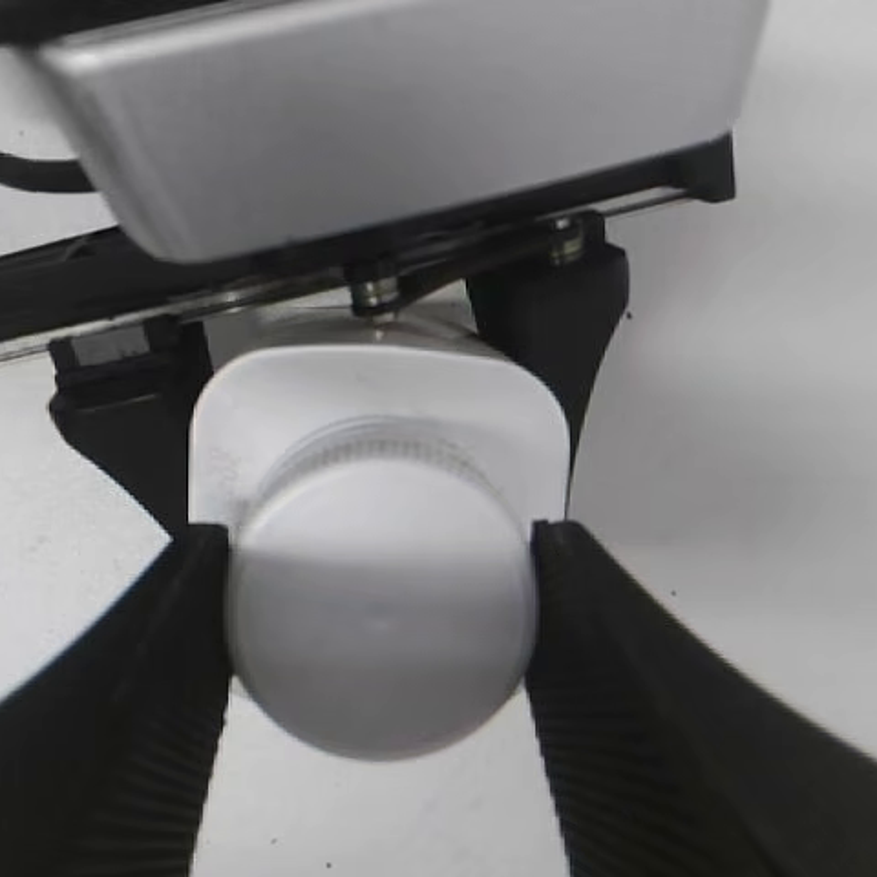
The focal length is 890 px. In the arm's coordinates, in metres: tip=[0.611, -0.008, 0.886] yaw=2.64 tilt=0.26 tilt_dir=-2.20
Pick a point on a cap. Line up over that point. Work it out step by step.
Cap: at (377, 620)
Spot straight below the gripper: (382, 592)
Offset right in the image: about -0.001 m
Offset up in the image: about 0.003 m
Image right, in the arm's axes = (cos(yaw), sin(yaw)) = (cos(2.64), sin(2.64)) = (-0.877, 0.481)
Image up, in the arm's axes = (-sin(yaw), cos(yaw)) = (-0.481, -0.877)
Move = offset right * image right + offset up * image up = -0.001 * (-0.877, 0.481) + 0.003 * (-0.481, -0.877) = (-0.001, -0.003) m
Goal = tip + move = (0.611, -0.008) + (-0.001, -0.003) = (0.610, -0.011) m
Length of the move = sqrt((-0.001)^2 + (-0.003)^2) = 0.003 m
Lined up to begin with (within 0.02 m)? 0.003 < 0.02, so yes
